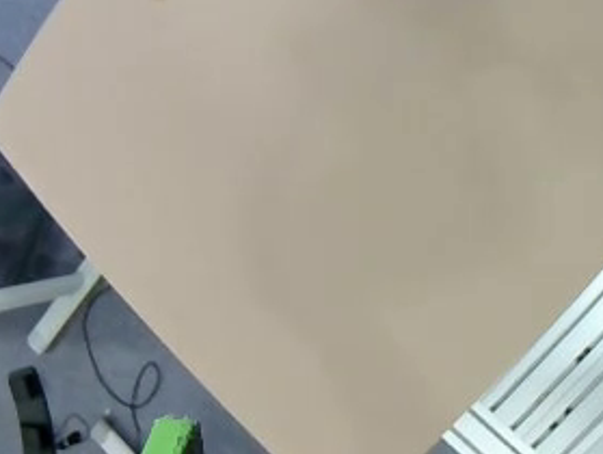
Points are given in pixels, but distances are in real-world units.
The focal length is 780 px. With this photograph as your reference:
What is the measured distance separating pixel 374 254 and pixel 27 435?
5.306 feet

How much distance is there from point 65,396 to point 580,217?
1.653 meters

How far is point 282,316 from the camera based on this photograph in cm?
73.2

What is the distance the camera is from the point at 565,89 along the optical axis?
2.042 ft

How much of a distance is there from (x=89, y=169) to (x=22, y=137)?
105 mm

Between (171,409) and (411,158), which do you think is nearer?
(411,158)

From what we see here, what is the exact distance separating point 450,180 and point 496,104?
0.076m

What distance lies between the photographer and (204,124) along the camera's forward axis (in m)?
0.752

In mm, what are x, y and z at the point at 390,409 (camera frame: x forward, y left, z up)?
(697, -78, -166)

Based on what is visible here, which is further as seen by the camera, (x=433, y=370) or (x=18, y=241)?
(x=18, y=241)

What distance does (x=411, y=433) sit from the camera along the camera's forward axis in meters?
0.690

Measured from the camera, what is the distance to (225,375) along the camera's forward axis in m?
0.759

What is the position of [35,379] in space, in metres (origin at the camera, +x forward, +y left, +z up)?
(1.988, 0.715, -0.399)

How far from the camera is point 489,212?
65.4 cm

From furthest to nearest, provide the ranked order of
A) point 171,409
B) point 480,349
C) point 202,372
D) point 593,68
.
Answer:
point 171,409 → point 202,372 → point 480,349 → point 593,68

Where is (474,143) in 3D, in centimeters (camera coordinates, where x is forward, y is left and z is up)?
(65.5, -14.6, 7.1)

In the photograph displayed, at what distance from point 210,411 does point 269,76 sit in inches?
48.61

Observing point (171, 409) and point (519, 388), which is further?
point (171, 409)

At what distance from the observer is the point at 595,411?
757 millimetres

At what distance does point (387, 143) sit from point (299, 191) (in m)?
0.094

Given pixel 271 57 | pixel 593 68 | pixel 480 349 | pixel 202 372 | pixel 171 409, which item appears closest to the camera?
pixel 593 68

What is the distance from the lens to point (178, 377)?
182.7 cm

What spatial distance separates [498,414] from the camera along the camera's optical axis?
797mm
